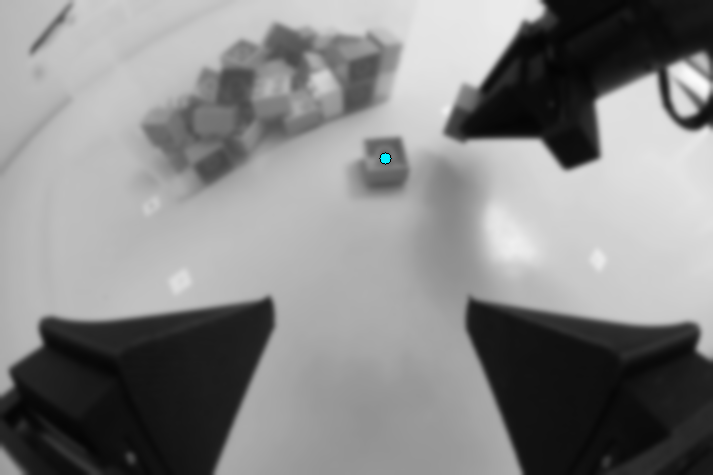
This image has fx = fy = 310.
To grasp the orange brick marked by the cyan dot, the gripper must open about 34 millimetres.
